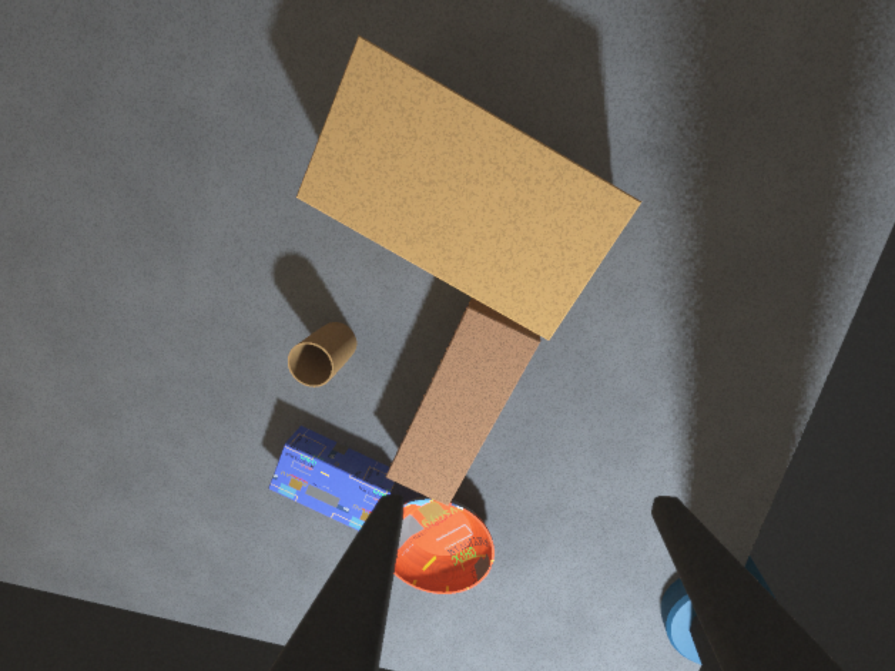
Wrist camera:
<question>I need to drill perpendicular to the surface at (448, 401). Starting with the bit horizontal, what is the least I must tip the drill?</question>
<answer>Roughly 90 degrees.</answer>
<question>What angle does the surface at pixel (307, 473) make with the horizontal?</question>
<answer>Roughly 0 degrees.</answer>
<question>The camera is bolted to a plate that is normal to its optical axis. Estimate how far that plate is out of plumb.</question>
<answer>Roughly 70 degrees.</answer>
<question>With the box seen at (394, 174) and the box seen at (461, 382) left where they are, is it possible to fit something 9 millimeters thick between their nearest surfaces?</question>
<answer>Yes.</answer>
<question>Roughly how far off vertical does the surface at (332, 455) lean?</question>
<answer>Roughly 0 degrees.</answer>
